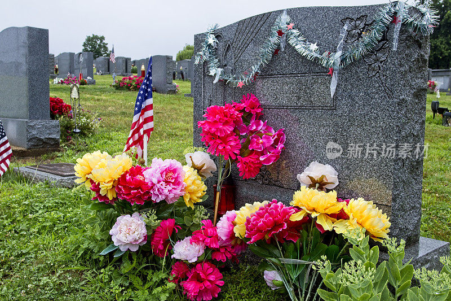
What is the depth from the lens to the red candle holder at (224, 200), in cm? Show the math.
Edge pixels: (223, 182), (225, 213)
Actual span across the line of sight: about 24.2 cm
Span in the image = sqrt((225 - 223)^2 + (213 - 182)^2) = 31 px
Focal length: about 390 px
Depth = focal length * actual span / span in the image = 390 * 24.2 / 31 = 304.5 cm
